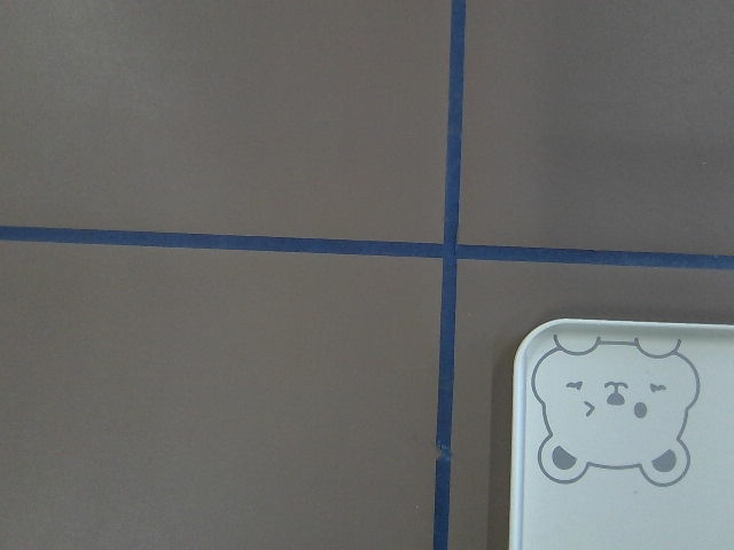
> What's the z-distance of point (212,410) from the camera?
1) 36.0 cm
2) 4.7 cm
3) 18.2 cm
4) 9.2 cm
1) 36.0 cm
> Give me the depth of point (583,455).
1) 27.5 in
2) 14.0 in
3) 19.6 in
2) 14.0 in
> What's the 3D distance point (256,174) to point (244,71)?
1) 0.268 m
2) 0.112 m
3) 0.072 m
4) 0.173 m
3) 0.072 m
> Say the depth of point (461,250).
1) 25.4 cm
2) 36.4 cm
2) 36.4 cm
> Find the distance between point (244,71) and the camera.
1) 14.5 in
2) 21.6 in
1) 14.5 in
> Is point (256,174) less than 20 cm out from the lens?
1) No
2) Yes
1) No
